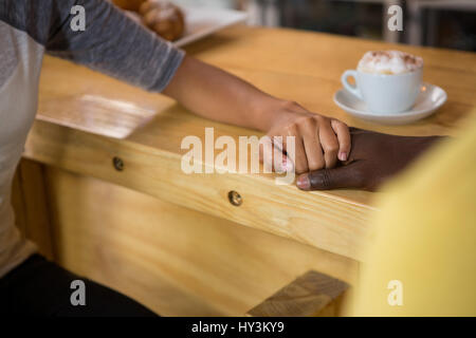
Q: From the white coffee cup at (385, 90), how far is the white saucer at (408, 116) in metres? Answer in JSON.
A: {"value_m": 0.05}
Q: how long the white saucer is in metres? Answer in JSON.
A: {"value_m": 0.15}
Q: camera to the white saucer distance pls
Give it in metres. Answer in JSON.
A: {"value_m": 1.24}
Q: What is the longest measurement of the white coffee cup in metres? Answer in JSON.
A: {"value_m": 0.10}
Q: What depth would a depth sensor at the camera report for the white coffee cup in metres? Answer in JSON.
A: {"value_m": 1.25}
